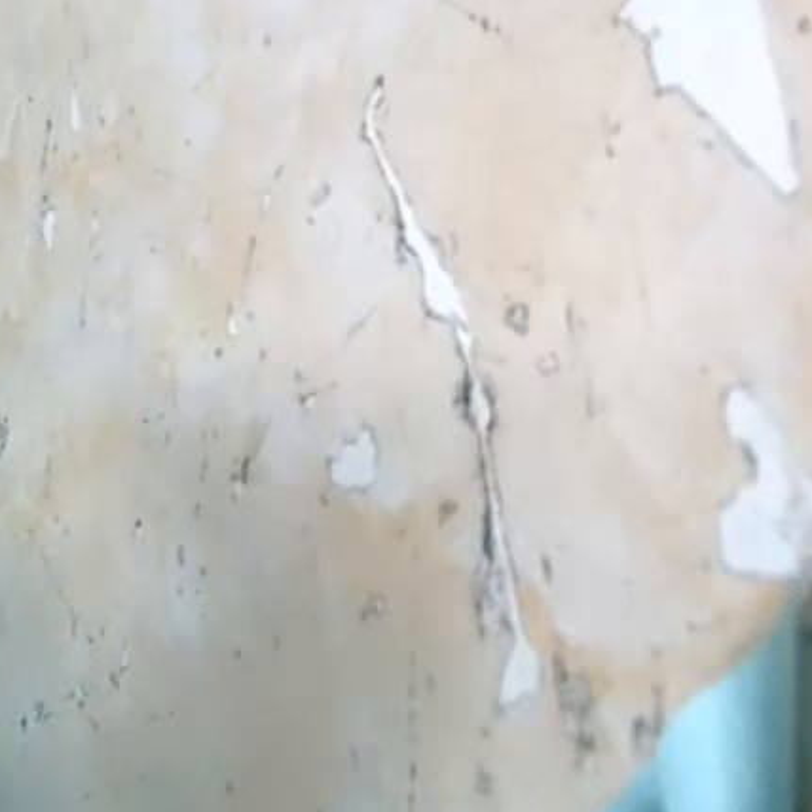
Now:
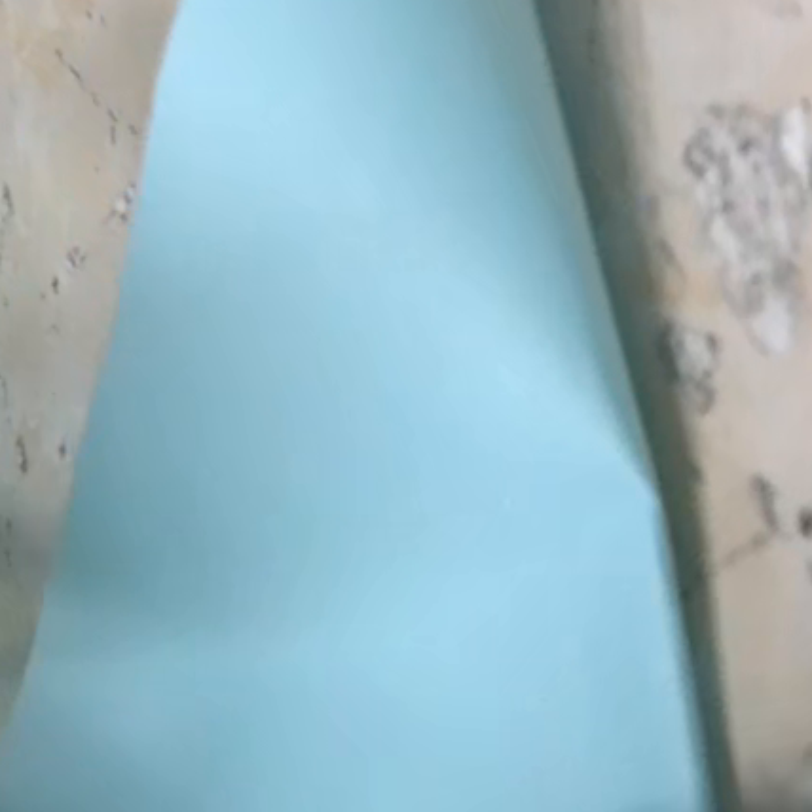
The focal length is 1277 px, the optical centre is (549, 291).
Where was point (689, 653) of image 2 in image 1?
out of view
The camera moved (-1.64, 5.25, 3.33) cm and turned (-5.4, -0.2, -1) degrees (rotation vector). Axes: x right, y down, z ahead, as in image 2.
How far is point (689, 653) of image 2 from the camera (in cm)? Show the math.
In image 1: out of view, so can't triangulate
Depth by eye ≈ 8.9 cm
